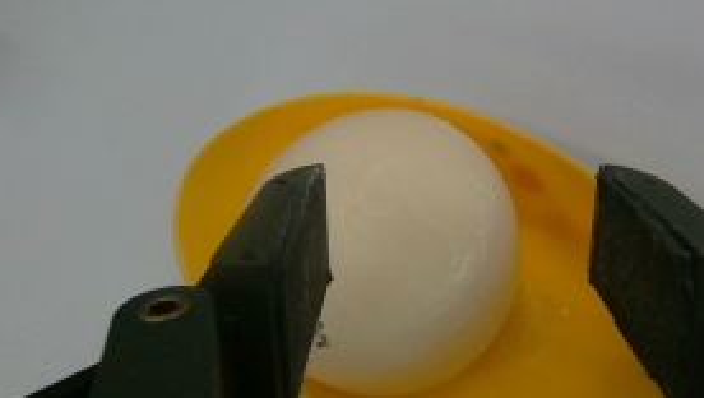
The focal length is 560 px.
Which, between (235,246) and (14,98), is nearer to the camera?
(235,246)

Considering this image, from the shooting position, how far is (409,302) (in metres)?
0.122

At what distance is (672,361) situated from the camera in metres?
0.072

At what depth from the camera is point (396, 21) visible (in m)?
0.243

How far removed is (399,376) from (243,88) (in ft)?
0.554

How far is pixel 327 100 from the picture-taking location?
15.5 cm

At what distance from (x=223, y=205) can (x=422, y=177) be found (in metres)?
0.059

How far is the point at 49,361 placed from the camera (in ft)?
0.710

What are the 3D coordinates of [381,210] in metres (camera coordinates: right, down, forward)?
(0.007, 0.002, 0.121)

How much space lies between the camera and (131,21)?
307mm

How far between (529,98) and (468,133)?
7.2 cm

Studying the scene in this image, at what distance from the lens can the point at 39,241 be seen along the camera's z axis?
0.250 metres

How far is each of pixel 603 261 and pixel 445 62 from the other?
146mm

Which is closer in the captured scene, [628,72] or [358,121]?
[358,121]

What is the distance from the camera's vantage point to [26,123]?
11.55 inches

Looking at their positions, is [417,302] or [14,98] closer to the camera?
[417,302]

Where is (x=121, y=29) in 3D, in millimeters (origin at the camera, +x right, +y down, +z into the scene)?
(-122, -91, 307)

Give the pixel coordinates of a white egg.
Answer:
[414, 243]
